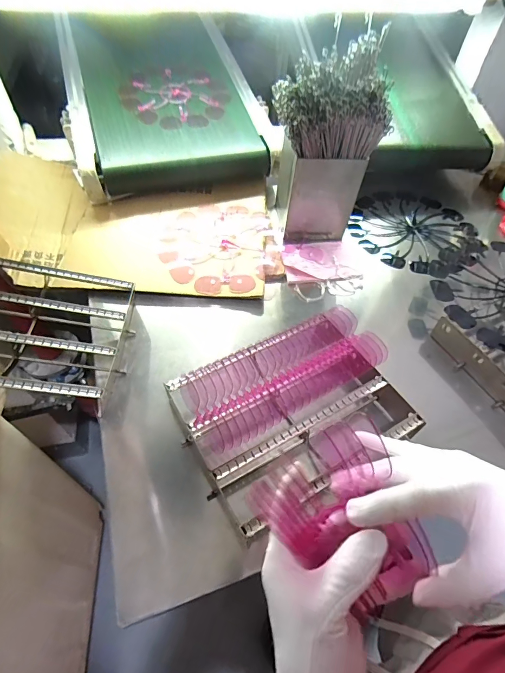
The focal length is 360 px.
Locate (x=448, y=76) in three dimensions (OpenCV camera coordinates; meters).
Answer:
(0.602, -0.796, 1.100)

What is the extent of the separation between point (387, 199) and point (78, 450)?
1303mm

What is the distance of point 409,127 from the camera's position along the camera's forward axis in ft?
3.38

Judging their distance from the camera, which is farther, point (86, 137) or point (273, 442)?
point (86, 137)

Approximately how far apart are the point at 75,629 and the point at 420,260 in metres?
1.16

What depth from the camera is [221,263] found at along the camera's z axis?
77.7 centimetres

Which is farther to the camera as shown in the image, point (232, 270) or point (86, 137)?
point (86, 137)

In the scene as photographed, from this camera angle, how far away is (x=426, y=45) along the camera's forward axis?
1006mm

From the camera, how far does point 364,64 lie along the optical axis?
671mm

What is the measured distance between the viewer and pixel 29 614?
66.5 cm

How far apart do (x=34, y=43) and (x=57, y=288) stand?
0.95 metres

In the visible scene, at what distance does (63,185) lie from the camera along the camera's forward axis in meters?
0.89

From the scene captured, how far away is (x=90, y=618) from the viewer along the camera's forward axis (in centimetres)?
88.1

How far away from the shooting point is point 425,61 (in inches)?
41.15

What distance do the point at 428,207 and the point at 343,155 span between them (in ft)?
1.30

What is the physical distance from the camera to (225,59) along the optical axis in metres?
1.04

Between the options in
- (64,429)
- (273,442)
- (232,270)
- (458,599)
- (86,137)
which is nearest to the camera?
(458,599)

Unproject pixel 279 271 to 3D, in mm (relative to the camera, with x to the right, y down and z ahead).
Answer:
(59, -142, 779)

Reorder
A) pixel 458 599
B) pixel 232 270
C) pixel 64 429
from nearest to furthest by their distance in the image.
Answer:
1. pixel 458 599
2. pixel 232 270
3. pixel 64 429

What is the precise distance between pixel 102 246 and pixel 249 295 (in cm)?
34.0

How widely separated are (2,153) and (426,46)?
1.16 m

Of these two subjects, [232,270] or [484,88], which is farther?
[484,88]

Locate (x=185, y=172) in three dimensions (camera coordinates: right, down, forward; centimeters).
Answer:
(-16.1, -39.4, 85.9)
